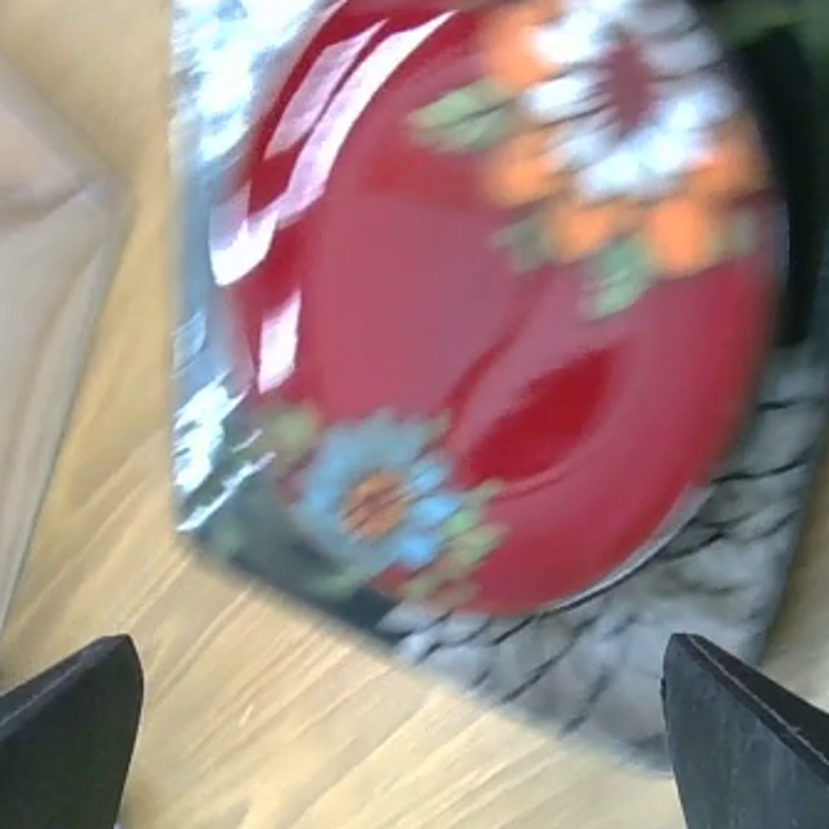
L/R offset to the red patterned plate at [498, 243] from the tips? Report lengths in cm.
Answer:
2.2 cm to the right
Along the line the hand is pointing, how far ahead of the fingertips does the red patterned plate lie? Report lengths in cm.
Answer:
12.0 cm
